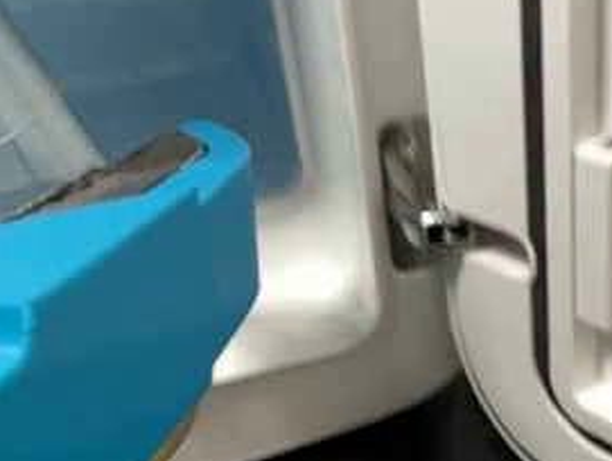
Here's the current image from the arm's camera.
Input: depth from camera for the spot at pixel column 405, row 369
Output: roughly 0.221 meters
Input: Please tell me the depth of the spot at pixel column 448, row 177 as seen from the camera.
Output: roughly 0.191 meters
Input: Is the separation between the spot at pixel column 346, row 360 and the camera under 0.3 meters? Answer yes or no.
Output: yes
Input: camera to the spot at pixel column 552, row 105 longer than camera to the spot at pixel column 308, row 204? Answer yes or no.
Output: no
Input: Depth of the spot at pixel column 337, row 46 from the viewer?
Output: roughly 0.192 meters
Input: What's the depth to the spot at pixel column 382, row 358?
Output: roughly 0.219 meters
